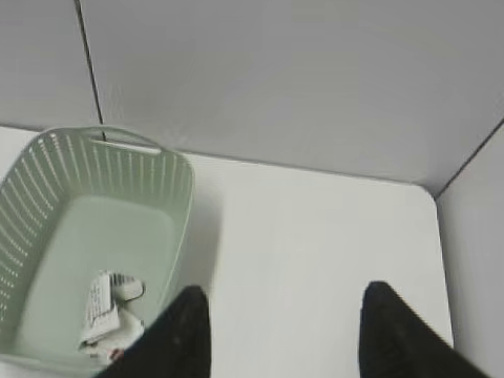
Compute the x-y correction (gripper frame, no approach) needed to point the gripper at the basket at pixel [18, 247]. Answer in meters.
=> Move 0.230 meters left and 0.137 meters down.
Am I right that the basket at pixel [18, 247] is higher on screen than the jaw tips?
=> Yes.
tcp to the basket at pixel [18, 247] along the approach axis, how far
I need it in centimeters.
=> Roughly 30.7 centimeters ahead of the tips.
